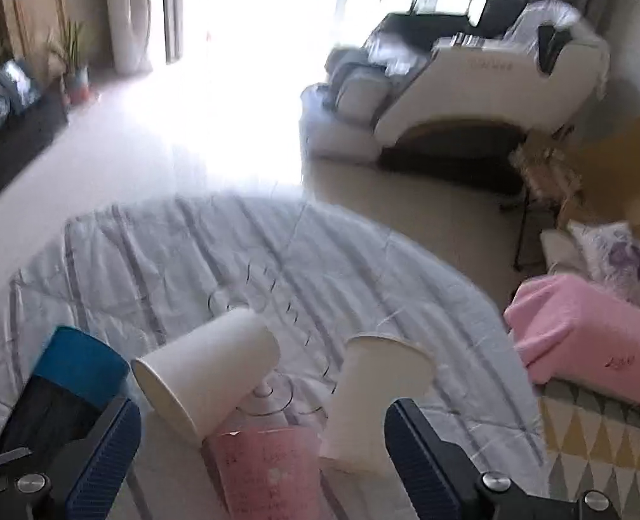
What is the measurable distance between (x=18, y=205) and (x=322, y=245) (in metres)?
1.503

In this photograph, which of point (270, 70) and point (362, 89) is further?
point (270, 70)

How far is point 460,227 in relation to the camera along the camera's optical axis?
1629mm

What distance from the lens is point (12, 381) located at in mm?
230

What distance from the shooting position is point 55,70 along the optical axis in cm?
163.0

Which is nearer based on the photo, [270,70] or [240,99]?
[240,99]

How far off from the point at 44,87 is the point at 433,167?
1999 millimetres

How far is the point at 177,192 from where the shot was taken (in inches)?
56.61

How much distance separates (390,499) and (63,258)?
35.6cm

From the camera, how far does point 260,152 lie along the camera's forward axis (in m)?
1.699

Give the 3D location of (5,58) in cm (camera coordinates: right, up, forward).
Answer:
(-144.1, 105.4, 125.0)

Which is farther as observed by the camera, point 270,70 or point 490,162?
point 270,70

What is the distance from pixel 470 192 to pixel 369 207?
60.8 centimetres

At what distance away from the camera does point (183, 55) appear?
7.563 feet

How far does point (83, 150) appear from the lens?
1528 mm

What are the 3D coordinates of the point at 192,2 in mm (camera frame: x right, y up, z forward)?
(-761, 1766, 2120)

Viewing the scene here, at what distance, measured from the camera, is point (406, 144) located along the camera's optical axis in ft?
5.257

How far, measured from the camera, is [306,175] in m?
1.647

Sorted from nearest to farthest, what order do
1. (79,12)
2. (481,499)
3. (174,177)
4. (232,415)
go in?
1. (481,499)
2. (232,415)
3. (174,177)
4. (79,12)

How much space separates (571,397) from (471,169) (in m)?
1.272

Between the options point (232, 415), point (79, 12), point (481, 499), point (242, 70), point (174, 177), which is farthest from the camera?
point (242, 70)

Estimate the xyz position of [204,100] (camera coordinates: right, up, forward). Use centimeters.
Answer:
(-59.8, 88.5, 195.1)

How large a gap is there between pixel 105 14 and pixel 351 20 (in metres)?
1.601
